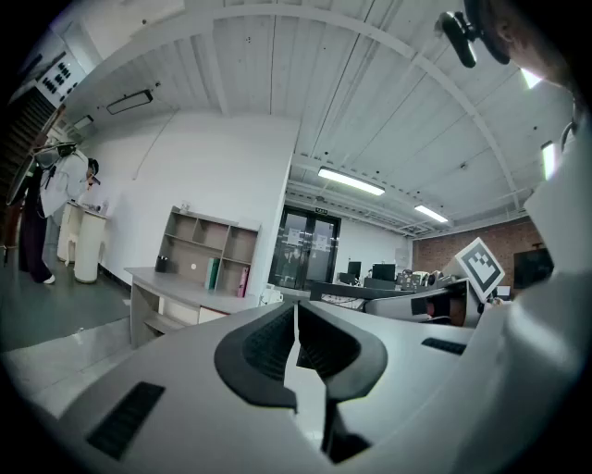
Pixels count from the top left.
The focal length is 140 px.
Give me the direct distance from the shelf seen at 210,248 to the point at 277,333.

130.9 cm

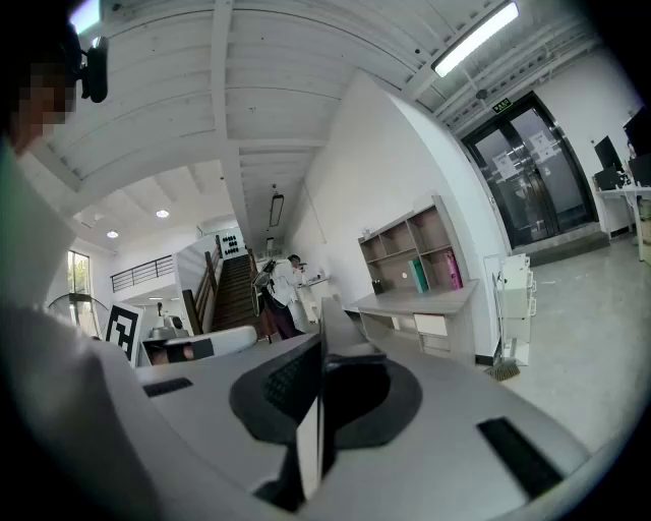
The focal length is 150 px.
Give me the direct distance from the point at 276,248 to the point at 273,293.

372.1 cm

